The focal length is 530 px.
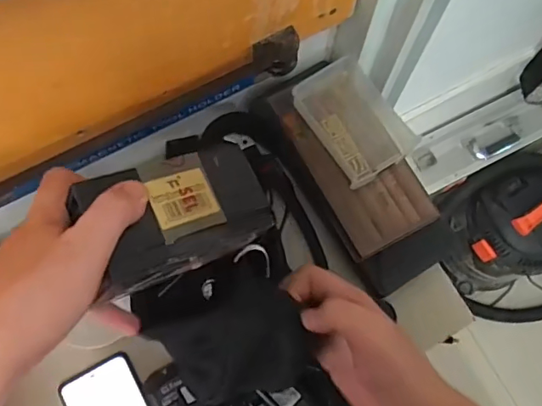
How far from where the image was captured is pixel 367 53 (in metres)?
0.55

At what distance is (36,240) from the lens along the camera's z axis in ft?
1.03

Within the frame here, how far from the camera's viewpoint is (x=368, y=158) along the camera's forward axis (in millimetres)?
562

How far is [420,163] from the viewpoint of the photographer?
122.4 centimetres

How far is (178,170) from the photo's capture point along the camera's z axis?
1.234ft

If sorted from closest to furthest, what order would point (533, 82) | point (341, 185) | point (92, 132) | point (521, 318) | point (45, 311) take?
1. point (45, 311)
2. point (92, 132)
3. point (341, 185)
4. point (533, 82)
5. point (521, 318)

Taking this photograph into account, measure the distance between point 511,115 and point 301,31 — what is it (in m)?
0.93

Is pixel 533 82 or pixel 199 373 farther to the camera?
pixel 533 82

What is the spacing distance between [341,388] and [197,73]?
0.30 m

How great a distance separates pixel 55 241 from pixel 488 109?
1.15 m

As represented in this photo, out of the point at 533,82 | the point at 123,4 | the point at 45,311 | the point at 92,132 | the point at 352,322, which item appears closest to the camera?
the point at 45,311

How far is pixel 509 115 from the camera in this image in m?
1.25

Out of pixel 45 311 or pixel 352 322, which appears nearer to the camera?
pixel 45 311

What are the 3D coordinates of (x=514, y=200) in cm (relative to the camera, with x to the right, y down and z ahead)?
(57.2, -0.5, 124.0)

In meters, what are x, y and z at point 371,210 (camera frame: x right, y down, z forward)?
(0.107, 0.008, 0.559)

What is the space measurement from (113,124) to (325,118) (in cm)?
23.1

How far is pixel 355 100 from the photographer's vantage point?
0.58 meters

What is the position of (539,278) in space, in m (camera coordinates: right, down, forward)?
(0.654, 0.184, 1.288)

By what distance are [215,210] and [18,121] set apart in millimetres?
172

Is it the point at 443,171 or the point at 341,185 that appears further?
the point at 443,171

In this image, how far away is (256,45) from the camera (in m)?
0.47

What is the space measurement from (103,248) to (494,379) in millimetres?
1465

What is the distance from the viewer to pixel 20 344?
280mm
